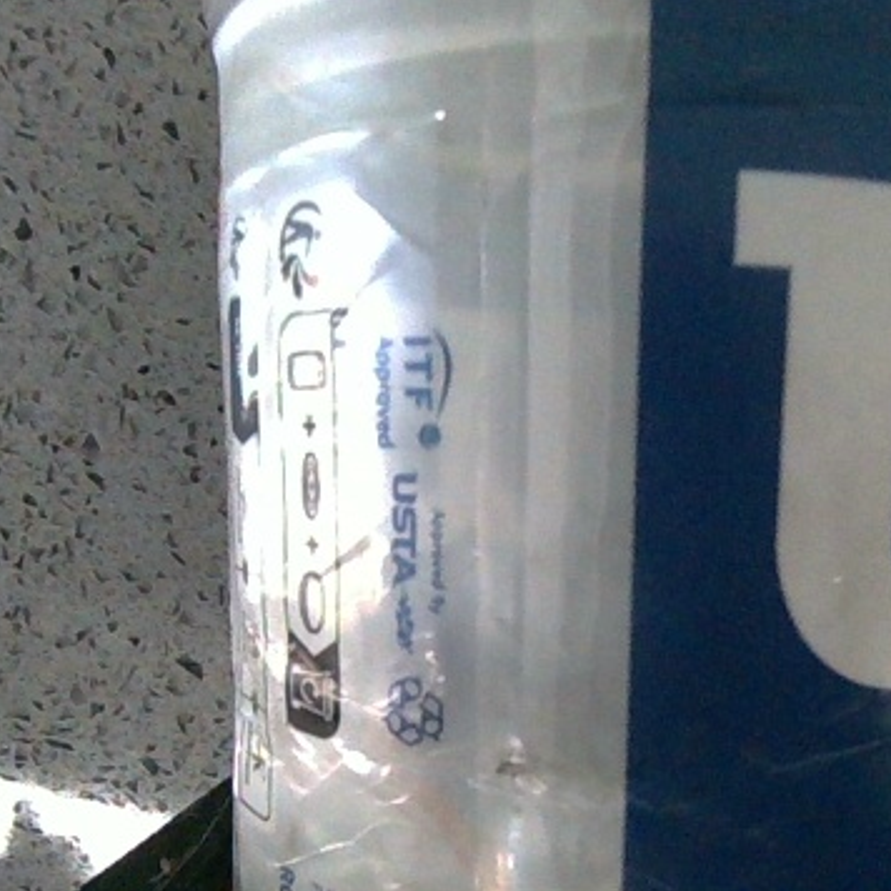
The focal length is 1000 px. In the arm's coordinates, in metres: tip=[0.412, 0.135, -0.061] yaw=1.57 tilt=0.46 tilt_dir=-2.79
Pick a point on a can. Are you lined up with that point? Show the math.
Can: pixel (654, 299)
Where the gripper would land: (657, 809)
Error right in the image ≈ 0.002 m
Error up in the image ≈ 0.043 m
Image right, in the arm's axes = (cos(yaw), sin(yaw)) = (cos(1.57), sin(1.57)) = (0.001, 1.000)
Image up, in the arm's axes = (-sin(yaw), cos(yaw)) = (-1.000, 0.001)
Move = error right * image right + error up * image up = 0.002 * (0.001, 1.000) + 0.043 * (-1.000, 0.001) = (-0.043, 0.002) m
Target = tip + move = (0.412, 0.135) + (-0.043, 0.002) = (0.369, 0.137) m
Distance to move = sqrt((-0.043)^2 + 0.002^2) = 0.043 m
Lined up (within 0.02 m)? 0.043 >= 0.02, so no
